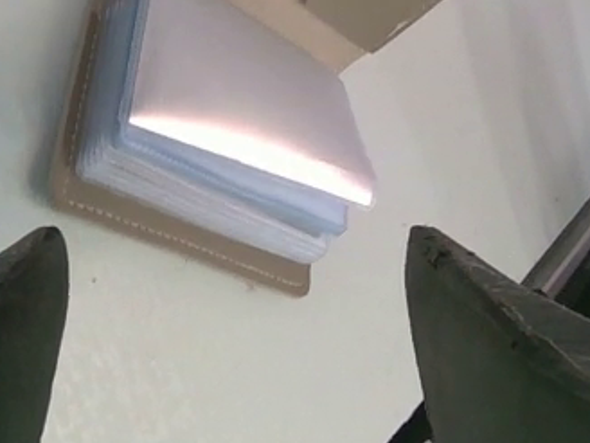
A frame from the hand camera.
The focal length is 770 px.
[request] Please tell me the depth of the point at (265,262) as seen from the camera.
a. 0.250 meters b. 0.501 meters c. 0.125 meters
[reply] a.
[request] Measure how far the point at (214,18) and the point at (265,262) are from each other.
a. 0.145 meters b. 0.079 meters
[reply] b.
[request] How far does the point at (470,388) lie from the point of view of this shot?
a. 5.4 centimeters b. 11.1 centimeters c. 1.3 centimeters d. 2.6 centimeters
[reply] b.
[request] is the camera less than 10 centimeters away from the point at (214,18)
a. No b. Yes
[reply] a.
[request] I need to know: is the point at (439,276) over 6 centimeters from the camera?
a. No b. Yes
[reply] b.
